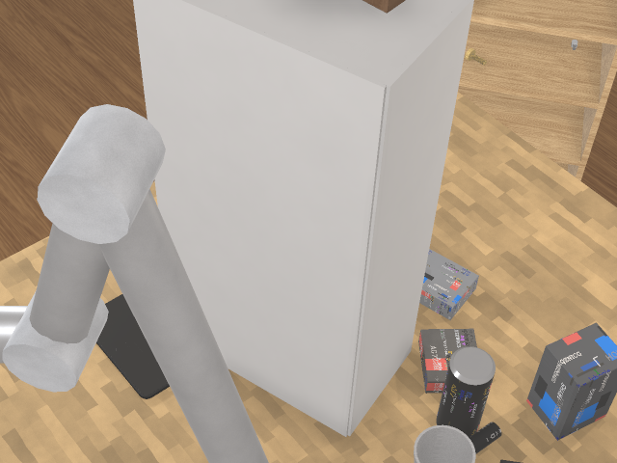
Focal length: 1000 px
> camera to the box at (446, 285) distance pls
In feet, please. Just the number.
4.5
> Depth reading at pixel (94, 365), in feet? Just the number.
4.3
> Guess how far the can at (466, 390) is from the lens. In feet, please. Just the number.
3.8
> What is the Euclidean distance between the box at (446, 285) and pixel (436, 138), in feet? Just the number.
1.3
